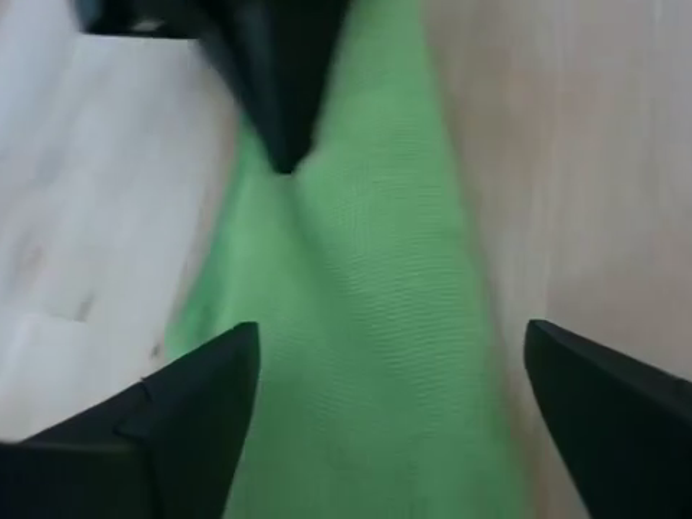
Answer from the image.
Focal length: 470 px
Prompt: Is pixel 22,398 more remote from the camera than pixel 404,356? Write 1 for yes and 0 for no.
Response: 1

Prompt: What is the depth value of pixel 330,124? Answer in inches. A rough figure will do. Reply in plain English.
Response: The camera is 7 inches from pixel 330,124.

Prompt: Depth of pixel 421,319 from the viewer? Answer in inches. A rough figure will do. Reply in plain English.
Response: About 6 inches from the camera.

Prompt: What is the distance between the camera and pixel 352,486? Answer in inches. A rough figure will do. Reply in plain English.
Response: I'd estimate 6 inches.

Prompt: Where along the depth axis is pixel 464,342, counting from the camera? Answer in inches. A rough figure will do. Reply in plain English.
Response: The camera is 6 inches from pixel 464,342.

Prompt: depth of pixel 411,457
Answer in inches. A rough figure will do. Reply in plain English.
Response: The camera is 5 inches from pixel 411,457.

